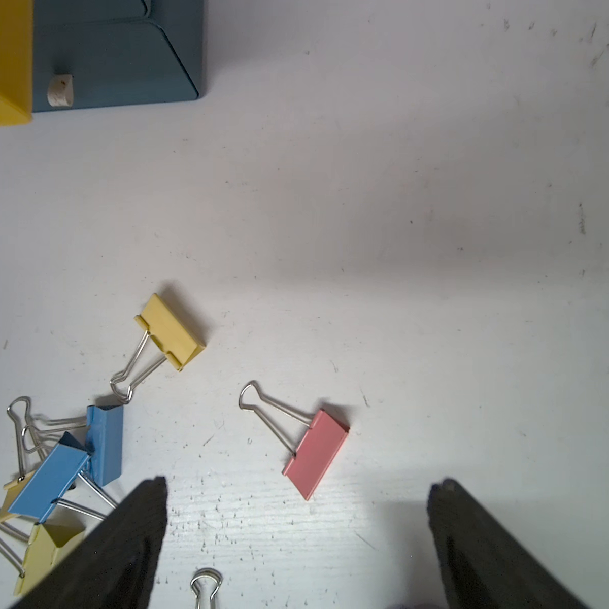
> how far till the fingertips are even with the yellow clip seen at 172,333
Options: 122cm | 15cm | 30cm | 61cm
15cm
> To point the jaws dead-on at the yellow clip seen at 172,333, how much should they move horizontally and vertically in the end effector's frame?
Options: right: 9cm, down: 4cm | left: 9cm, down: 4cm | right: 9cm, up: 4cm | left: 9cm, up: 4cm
left: 9cm, down: 4cm
